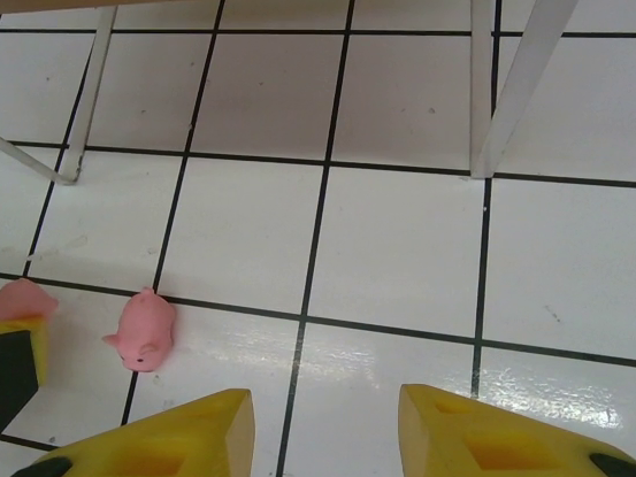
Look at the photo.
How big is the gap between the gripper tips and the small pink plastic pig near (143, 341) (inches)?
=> 7.7 in.
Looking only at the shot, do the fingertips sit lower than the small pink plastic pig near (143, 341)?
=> Yes.
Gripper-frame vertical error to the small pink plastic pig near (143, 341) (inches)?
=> 3.7 in down.
